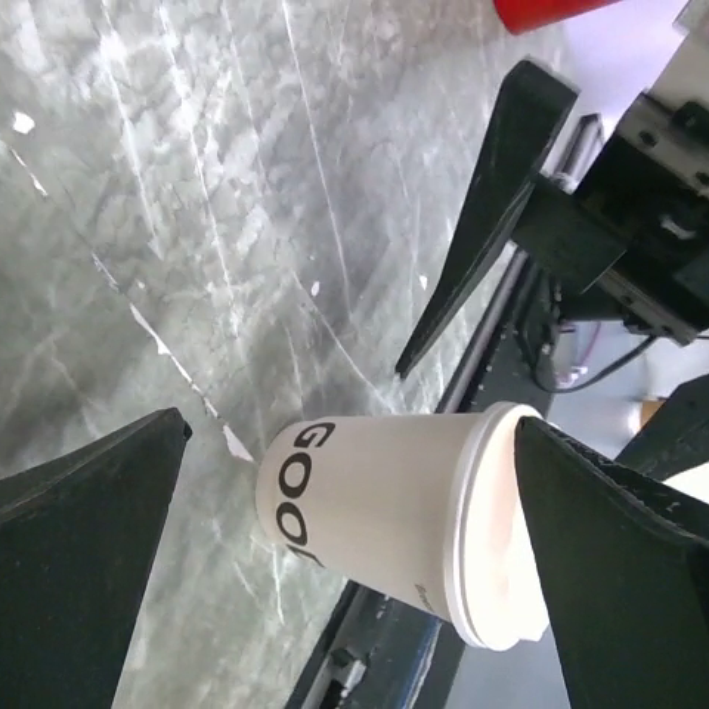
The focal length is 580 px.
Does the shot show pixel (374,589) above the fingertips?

No.

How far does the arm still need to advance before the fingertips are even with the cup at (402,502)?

0.8 centimetres forward.

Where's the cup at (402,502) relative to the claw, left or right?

Easy: right.

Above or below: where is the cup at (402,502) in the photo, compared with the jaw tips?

The cup at (402,502) appears below the jaw tips in the photo.

